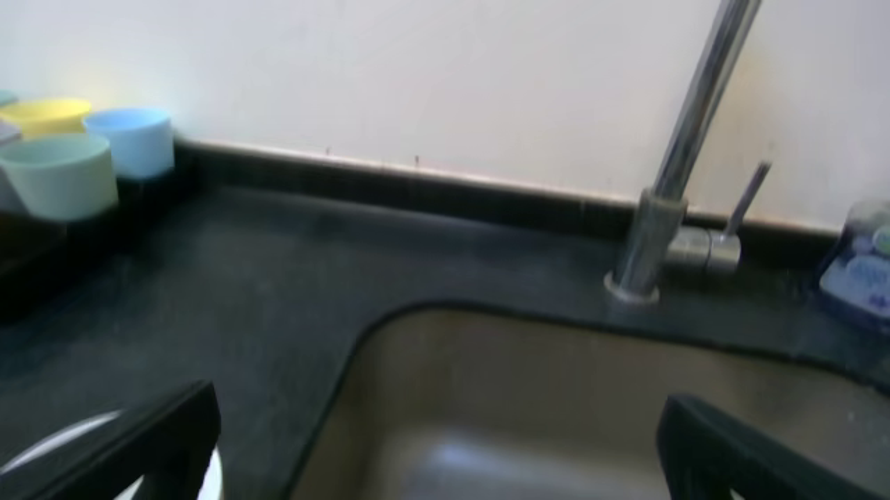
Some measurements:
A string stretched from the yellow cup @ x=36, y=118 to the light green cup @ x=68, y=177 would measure 16 cm.
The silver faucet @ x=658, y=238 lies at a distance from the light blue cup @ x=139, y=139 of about 48 cm.
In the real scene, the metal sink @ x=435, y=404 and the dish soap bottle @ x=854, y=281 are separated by 39 cm, point to point.
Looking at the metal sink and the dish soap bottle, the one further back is the dish soap bottle.
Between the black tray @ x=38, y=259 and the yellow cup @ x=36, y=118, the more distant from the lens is the yellow cup.
